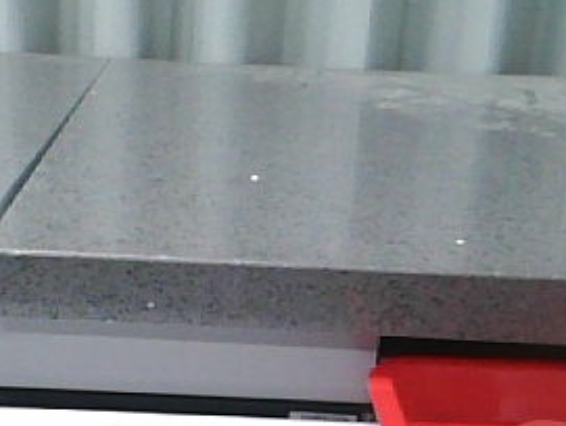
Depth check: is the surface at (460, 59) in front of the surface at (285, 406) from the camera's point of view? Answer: Nope
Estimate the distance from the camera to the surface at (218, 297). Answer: 53.4 cm
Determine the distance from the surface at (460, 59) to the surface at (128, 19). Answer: 35.6 cm
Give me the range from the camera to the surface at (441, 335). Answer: 54.8 cm
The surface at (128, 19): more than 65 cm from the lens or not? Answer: Yep
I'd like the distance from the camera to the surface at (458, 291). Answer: 53.9 cm
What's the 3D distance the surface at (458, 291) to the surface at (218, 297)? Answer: 12.4 cm
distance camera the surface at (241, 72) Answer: 106.4 cm
